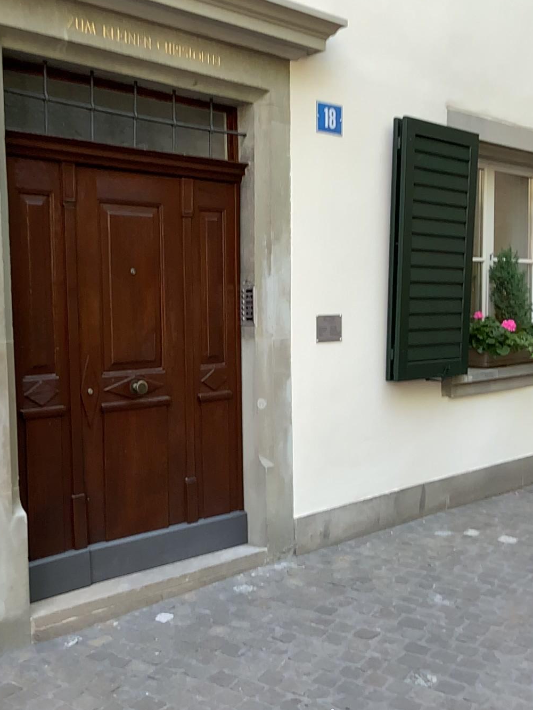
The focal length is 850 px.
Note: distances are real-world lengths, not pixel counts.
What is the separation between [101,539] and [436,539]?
6.32 ft

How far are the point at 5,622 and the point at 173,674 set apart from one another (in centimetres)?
73

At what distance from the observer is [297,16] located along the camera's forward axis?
4144 millimetres

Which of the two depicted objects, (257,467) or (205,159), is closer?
(205,159)

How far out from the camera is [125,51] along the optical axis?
12.0ft

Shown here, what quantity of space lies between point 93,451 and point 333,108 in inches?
89.0

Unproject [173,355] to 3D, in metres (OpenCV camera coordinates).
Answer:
(-0.46, 0.00, 4.16)

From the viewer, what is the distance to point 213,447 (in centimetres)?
435

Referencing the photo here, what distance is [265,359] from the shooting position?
4433mm

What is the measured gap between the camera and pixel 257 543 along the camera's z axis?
14.8 feet

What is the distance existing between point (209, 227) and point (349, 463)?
158 centimetres

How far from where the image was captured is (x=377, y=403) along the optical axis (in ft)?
16.5

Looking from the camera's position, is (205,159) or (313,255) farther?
(313,255)

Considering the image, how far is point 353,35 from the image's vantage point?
15.6 feet

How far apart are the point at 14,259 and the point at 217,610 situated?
68.8 inches

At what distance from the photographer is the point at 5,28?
10.7ft

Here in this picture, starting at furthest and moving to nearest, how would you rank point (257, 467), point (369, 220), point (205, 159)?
point (369, 220), point (257, 467), point (205, 159)

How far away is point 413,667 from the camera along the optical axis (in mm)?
3236

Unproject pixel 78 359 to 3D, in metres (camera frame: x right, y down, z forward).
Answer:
(-0.84, 0.02, 3.74)

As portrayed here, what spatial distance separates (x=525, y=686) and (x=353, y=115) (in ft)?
10.1

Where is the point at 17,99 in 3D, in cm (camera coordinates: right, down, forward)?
(-101, -103, 341)

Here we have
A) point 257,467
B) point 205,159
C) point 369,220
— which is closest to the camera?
point 205,159
